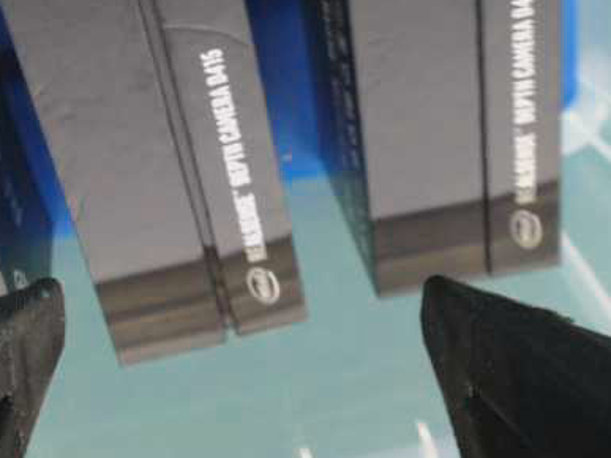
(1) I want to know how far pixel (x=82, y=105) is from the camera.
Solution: 23.5 cm
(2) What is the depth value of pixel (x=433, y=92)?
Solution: 25.0 cm
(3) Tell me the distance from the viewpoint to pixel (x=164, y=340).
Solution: 27.0 cm
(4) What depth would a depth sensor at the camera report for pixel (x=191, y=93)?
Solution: 23.9 cm
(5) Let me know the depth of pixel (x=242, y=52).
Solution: 23.7 cm
